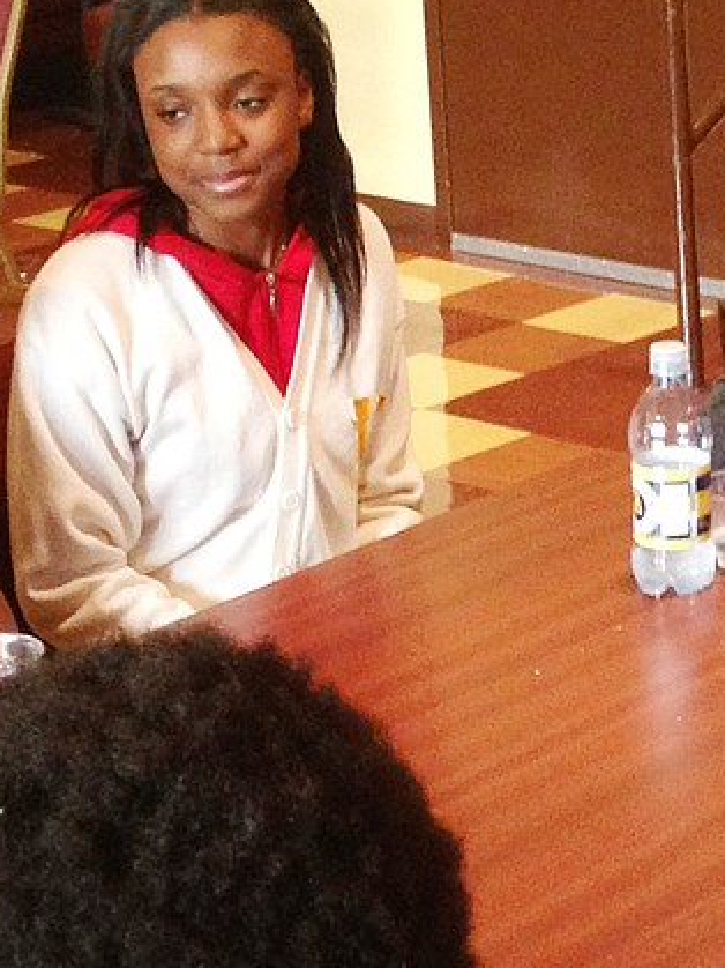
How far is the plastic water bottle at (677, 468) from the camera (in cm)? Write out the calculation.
Endpoints: (669, 340), (672, 595)
Physical span ≈ 23.4 cm
Span in pixels = sqrt((672 - 669)^2 + (595 - 340)^2) = 255 px
Focal length ≈ 2460 px
Distance = focal length * physical span / span in pixels = 2460 * 23.4 / 255 = 225.7 cm
